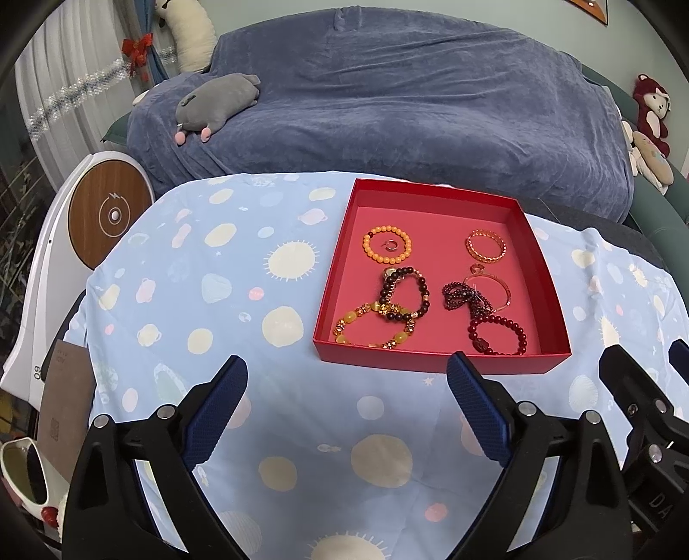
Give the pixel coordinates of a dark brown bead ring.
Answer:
(405,293)

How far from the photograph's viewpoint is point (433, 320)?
0.863 feet

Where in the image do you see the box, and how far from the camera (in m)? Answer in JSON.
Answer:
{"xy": [439, 196], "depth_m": 0.342}

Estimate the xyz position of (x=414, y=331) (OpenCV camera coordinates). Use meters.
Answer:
(0.069, 0.052, 0.256)

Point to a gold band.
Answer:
[485,247]

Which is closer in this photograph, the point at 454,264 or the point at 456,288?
the point at 456,288

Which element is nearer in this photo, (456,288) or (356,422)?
(356,422)

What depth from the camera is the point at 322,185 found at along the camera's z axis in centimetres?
43.1

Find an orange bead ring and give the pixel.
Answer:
(388,250)

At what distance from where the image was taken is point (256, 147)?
2.632ft

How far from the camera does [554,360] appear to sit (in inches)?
7.11

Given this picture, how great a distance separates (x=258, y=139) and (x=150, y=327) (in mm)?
762

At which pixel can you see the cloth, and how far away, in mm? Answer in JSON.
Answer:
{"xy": [241, 276], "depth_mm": 315}

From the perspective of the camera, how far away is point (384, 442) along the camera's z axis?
0.630 feet

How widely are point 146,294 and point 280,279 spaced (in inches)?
8.31

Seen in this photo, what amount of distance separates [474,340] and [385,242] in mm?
163

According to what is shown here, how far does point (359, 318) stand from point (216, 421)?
204 mm

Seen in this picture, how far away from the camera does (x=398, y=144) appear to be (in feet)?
2.454

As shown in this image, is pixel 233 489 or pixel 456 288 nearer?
pixel 233 489

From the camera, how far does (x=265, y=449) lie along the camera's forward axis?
0.190 m

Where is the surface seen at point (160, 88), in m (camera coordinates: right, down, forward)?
(-0.880, -0.915, 0.778)

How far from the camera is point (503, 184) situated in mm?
751
